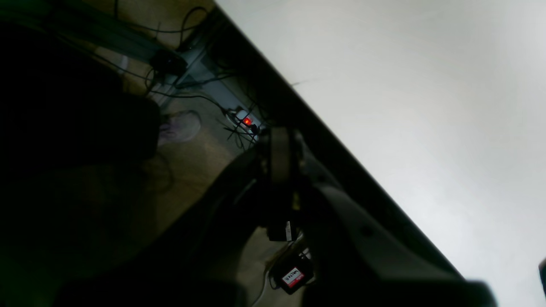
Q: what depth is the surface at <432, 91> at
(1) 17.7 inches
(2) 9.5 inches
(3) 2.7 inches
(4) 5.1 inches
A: (4) 5.1 inches
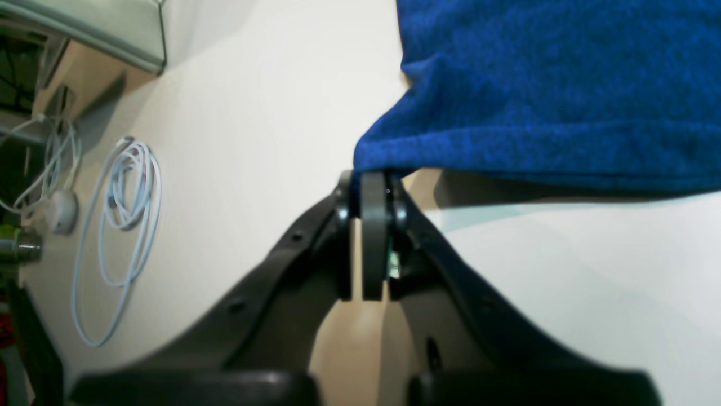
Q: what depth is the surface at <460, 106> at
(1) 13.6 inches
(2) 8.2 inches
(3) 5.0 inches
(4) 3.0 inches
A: (3) 5.0 inches
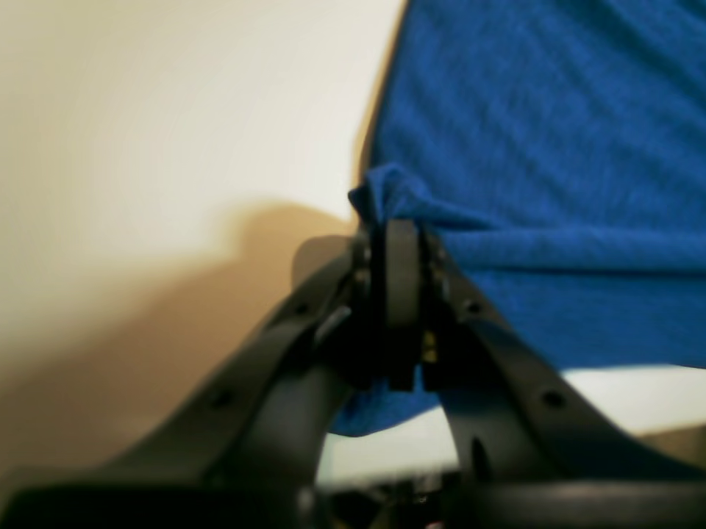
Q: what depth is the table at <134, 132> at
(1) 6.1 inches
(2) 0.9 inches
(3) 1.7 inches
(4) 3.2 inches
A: (1) 6.1 inches
